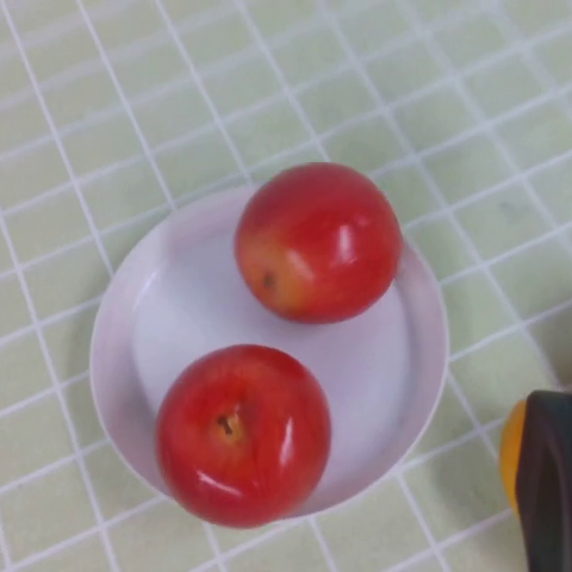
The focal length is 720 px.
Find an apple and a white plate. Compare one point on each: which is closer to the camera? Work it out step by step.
Apple: at (243, 428), depth ~ 30.1 cm
White plate: at (176, 303), depth ~ 40.2 cm
Compare the depths: 30.1 < 40.2
Closer: apple
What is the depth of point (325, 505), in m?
0.340
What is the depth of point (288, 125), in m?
0.446
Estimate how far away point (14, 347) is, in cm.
40.5
